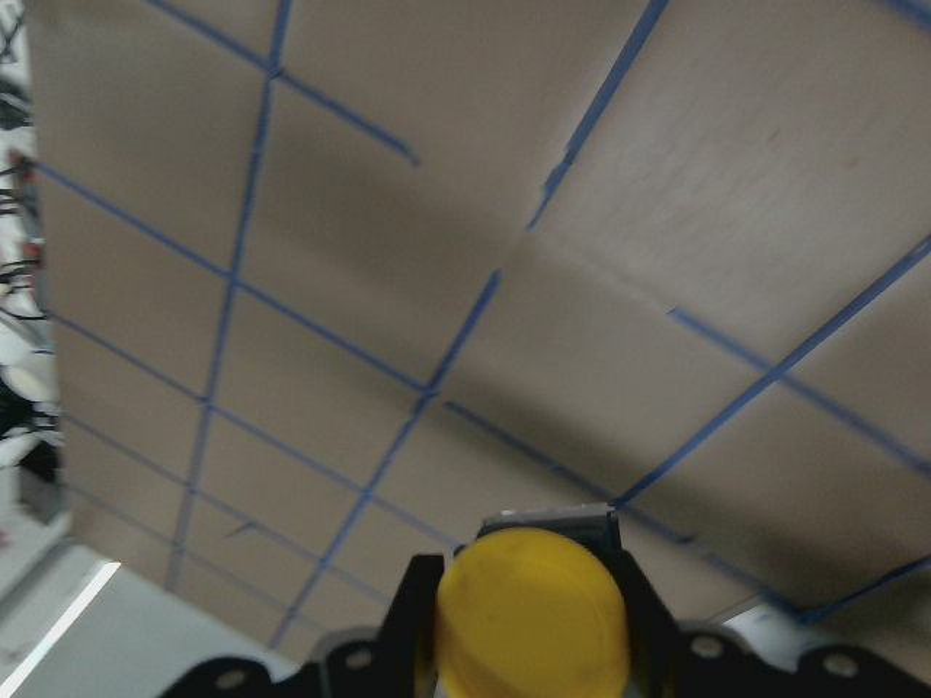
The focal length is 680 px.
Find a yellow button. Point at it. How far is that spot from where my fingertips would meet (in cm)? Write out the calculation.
Where the fingertips would meet: pixel (518, 592), depth ≈ 16.0 cm
Yellow button: pixel (531, 614), depth ≈ 12.7 cm
Ahead = object depth - fingertip depth = 12.7 - 16.0 = -3.3 cm
Right of the fingertips ≈ 0.0 cm
Down from the fingertips ≈ -0.8 cm
Straight-line distance = √(ahead² + right² + down²) = √((-3.3)² + 0.0² + (-0.8)²) = 3.4 cm
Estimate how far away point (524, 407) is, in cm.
68.7
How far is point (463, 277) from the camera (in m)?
0.607
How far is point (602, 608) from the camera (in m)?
0.128
